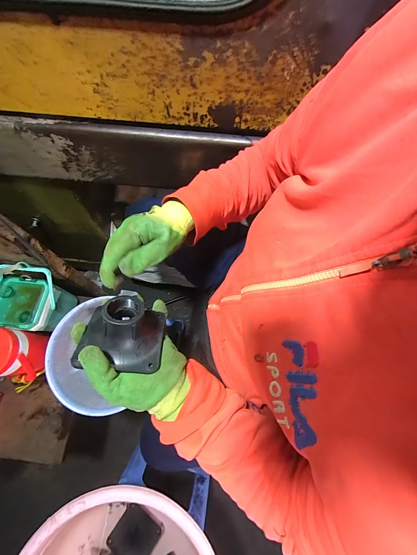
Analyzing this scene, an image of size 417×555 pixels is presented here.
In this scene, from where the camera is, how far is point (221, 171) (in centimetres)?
34.0

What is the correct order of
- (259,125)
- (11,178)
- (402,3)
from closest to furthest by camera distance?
1. (402,3)
2. (259,125)
3. (11,178)

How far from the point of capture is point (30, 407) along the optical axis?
24.93 inches

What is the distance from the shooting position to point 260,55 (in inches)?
12.49

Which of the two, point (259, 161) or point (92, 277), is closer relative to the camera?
point (259, 161)

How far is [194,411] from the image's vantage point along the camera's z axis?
0.247 metres

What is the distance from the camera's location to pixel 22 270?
0.547m

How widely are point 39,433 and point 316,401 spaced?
2.585 ft

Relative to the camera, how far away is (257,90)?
0.357 m

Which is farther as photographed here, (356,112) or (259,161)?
(259,161)

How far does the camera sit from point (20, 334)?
0.515 meters

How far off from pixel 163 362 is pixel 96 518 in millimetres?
606

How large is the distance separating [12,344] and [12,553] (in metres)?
1.417

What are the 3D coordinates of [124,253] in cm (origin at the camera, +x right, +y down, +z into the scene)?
(-9.6, -2.7, 25.3)

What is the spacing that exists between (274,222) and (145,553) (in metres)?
0.757

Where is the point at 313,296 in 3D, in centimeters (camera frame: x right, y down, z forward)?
(8.5, 1.5, 18.6)

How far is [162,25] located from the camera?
0.295 m

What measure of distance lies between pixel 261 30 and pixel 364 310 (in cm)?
37.5

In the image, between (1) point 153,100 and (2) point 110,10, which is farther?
(1) point 153,100

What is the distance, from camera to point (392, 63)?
6.09 inches

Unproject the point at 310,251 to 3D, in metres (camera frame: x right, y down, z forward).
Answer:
(0.090, -0.024, 0.204)

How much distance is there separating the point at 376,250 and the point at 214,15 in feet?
1.174

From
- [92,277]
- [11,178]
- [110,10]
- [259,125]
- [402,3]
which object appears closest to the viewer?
[402,3]
